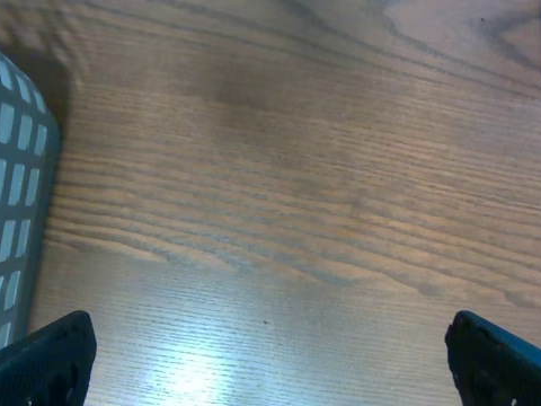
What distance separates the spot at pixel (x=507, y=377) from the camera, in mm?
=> Roughly 68 millimeters.
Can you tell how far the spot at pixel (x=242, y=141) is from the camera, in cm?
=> Roughly 32.2 centimeters.
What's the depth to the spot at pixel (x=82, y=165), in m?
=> That's 0.312 meters.
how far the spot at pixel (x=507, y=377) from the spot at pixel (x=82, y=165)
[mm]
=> Around 325 millimeters, point to point.
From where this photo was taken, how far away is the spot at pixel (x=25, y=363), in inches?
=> Around 2.9 inches.
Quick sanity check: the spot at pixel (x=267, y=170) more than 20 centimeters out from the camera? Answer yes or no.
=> Yes.
